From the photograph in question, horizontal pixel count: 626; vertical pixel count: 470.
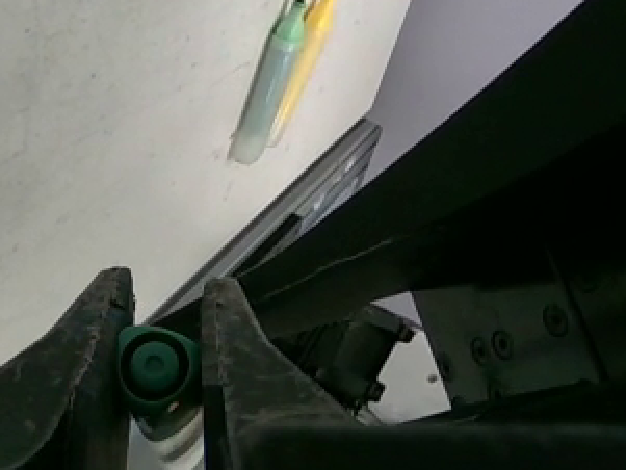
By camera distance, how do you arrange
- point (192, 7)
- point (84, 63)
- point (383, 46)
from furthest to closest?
point (383, 46) > point (192, 7) > point (84, 63)

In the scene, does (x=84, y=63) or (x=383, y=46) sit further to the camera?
(x=383, y=46)

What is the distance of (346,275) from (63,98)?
16.4cm

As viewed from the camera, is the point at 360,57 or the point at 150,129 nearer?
the point at 150,129

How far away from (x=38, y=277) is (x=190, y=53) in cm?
12.0

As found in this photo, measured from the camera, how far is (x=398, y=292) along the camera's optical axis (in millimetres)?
185

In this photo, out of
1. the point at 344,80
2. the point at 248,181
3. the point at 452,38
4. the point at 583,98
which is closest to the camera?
the point at 583,98

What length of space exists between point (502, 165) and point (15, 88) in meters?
0.171

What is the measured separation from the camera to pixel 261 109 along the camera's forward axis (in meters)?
0.466

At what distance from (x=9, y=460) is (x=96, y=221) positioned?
30.0 cm

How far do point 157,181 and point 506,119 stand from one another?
0.280 metres

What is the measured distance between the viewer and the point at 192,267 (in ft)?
1.701

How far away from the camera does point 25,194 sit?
0.291 m

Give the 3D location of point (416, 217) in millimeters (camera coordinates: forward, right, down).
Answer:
(149, 18, -3)

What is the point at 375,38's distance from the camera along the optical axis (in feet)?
2.218

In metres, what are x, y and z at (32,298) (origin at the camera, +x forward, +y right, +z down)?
(0.334, -0.118, 0.027)

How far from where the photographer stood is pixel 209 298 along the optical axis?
0.422 ft

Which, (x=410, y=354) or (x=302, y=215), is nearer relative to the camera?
(x=410, y=354)

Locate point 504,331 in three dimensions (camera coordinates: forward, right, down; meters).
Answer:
(0.180, 0.040, 0.020)

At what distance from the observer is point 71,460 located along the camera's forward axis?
78mm

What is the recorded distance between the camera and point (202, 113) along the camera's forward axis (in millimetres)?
410

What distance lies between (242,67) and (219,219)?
0.124 meters

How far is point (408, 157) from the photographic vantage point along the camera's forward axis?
0.498 feet
